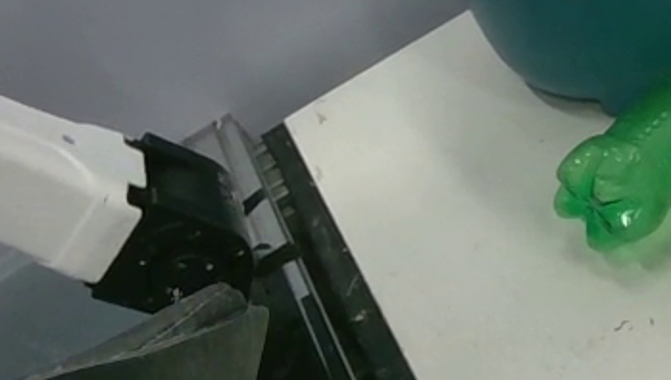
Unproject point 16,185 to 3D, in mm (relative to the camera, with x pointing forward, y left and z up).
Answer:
(391, 134, 2)

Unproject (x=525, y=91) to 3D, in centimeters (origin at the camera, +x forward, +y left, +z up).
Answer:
(59.5, -13.8, 7.2)

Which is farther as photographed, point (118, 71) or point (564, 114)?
point (118, 71)

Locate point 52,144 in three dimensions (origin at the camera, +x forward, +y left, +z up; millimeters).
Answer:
(401, 122, 20)

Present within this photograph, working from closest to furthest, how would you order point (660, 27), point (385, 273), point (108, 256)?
point (108, 256) < point (660, 27) < point (385, 273)

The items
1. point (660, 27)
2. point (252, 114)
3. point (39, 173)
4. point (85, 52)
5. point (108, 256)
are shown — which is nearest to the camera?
point (39, 173)

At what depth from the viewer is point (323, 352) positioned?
0.511 m

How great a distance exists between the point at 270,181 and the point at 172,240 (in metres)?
0.247

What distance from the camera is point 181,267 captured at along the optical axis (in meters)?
0.429

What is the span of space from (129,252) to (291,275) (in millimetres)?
170

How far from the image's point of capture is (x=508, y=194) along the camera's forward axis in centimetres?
52.9

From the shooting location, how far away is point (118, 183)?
412 millimetres

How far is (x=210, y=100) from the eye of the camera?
29.03 inches

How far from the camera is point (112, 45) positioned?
68.9cm

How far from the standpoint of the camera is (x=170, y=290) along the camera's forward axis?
0.431 metres

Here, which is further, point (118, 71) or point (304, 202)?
point (118, 71)

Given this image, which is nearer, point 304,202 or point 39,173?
point 39,173

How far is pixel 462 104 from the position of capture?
2.031ft

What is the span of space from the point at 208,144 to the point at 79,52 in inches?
4.75

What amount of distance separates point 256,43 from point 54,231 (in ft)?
1.152

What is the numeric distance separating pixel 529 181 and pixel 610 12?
12.1 cm

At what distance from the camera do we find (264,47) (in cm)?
72.5

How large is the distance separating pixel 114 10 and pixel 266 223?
20.5 cm
